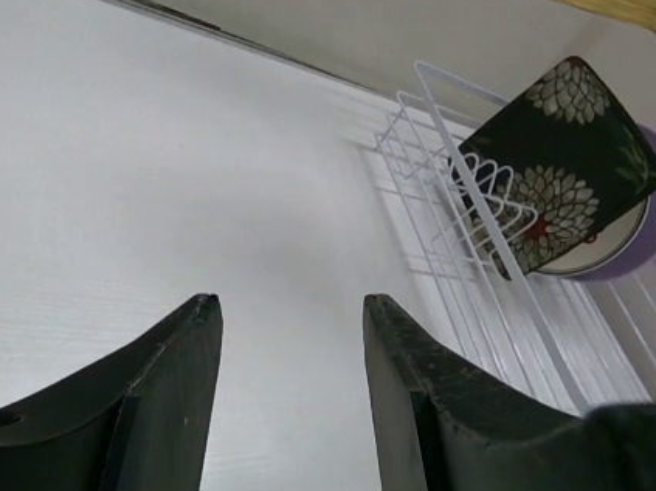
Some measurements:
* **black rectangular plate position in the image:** (560, 161)
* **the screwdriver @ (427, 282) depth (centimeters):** screwdriver not visible
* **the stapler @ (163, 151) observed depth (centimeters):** not in this picture
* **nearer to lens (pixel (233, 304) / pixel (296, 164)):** pixel (233, 304)
